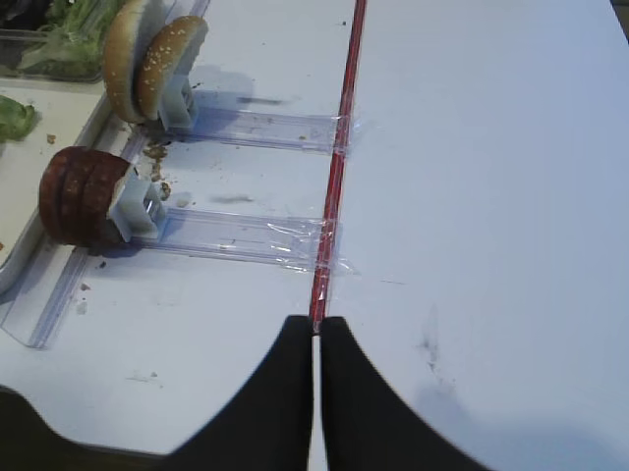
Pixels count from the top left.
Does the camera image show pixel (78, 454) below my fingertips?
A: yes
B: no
A: yes
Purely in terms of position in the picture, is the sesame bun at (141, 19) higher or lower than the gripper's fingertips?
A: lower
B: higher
B: higher
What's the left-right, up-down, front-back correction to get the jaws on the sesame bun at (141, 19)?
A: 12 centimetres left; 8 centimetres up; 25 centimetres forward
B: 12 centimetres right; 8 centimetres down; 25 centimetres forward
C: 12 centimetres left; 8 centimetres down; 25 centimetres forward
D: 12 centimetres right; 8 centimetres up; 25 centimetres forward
A: 12 centimetres left; 8 centimetres up; 25 centimetres forward
